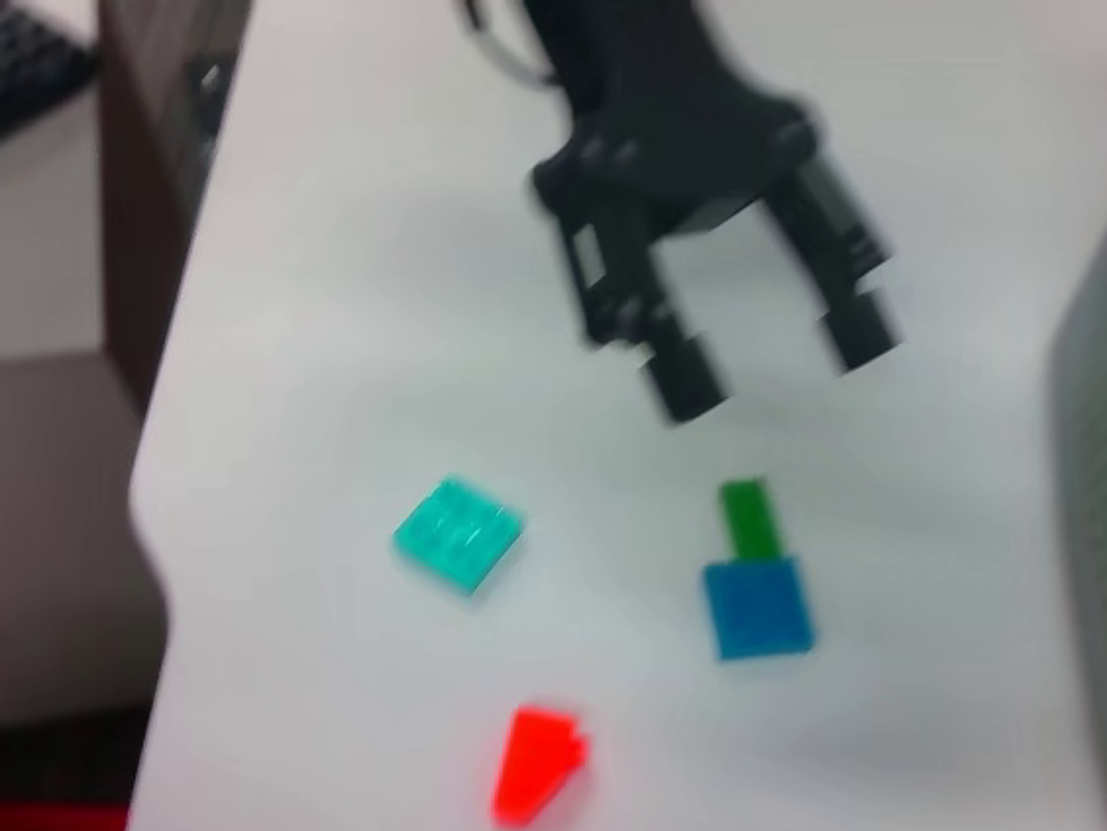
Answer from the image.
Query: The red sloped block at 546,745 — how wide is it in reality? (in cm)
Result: 1.9 centimeters
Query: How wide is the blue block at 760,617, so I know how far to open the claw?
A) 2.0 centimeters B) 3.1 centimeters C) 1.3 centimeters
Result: B) 3.1 centimeters
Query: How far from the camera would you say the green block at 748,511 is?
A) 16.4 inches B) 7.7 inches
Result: A) 16.4 inches
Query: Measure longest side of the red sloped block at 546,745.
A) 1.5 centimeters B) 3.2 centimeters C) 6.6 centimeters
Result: B) 3.2 centimeters
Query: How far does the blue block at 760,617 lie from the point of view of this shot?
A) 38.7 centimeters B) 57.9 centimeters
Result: A) 38.7 centimeters
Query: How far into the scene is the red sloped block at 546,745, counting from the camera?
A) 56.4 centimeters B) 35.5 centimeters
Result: B) 35.5 centimeters
